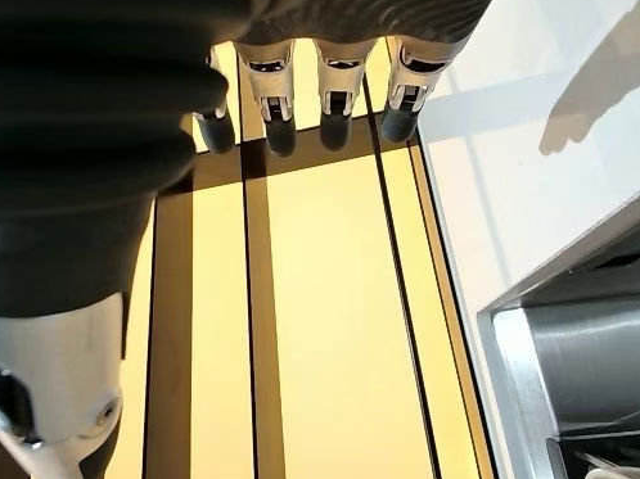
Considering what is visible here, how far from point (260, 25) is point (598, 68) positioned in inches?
6.28

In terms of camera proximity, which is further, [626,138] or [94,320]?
[626,138]

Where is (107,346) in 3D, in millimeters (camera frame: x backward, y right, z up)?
(-78, -43, -22)

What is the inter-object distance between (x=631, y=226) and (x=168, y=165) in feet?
0.695

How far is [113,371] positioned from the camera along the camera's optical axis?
0.278 ft

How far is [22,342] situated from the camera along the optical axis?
6.6 cm

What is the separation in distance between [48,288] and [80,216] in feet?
0.047

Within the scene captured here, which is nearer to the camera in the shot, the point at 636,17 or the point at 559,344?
the point at 636,17

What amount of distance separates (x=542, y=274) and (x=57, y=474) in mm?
287

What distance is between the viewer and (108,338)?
7.8 centimetres

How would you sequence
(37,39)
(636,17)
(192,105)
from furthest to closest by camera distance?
(636,17)
(192,105)
(37,39)

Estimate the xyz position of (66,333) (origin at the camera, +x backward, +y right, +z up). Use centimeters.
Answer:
(-7.0, -4.6, -1.7)

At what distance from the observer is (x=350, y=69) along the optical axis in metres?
0.135

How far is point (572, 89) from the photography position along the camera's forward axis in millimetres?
204

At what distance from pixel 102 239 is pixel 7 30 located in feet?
0.105

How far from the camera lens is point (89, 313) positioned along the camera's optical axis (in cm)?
7.1

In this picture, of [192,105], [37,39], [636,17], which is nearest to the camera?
[37,39]

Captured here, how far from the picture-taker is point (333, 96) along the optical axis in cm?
15.4

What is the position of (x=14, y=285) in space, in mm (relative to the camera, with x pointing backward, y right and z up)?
(-61, -49, -7)

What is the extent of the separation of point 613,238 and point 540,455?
302mm

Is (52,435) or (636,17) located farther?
(636,17)

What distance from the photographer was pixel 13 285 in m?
0.061

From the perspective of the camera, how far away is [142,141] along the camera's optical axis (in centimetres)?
6.3
